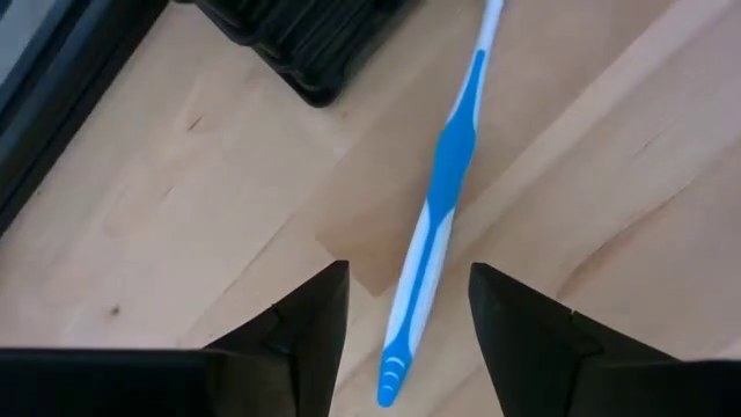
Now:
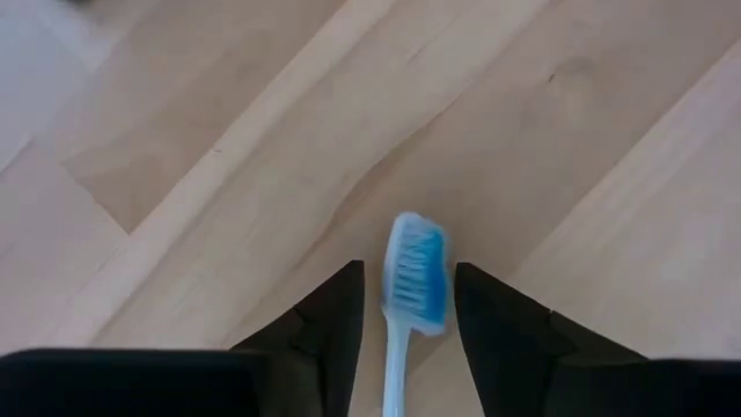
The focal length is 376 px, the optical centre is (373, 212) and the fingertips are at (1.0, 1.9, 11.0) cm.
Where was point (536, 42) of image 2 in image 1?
out of view
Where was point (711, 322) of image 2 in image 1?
out of view
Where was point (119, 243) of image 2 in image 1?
[367, 305]
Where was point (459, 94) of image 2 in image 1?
[687, 184]
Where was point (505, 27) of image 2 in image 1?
out of view
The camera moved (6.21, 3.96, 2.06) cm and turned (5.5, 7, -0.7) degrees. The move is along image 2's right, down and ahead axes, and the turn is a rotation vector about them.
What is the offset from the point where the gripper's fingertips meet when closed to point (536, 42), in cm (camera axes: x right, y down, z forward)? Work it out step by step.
In image 1: out of view, so can't triangulate
Estimated depth ≈ 11.3 cm
Right of the camera = (x − centre x) × depth / focal length = (536 − 373) × 11.3 / 376 = 4.9 cm
Down from the camera = (y − centre y) × depth / focal length = (42 − 212) × 11.3 / 376 = -5.1 cm
Offset = (right, down, depth) − fingertips = (4.9, -5.1, 11.3) − (1.0, 1.9, 11.0) = (3.9, -7.0, 0.3) cm
Would the fingertips close on that exact spot? no
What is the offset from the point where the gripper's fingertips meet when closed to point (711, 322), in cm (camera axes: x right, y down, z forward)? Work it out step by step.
In image 1: out of view, so can't triangulate
Estimated depth ≈ 10.7 cm
Right of the camera = (x − centre x) × depth / focal length = (711 − 373) × 10.7 / 376 = 9.6 cm
Down from the camera = (y − centre y) × depth / focal length = (322 − 212) × 10.7 / 376 = 3.1 cm
Offset = (right, down, depth) − fingertips = (9.6, 3.1, 10.7) − (1.0, 1.9, 11.0) = (8.6, 1.2, -0.3) cm
Would the fingertips close on that exact spot? no
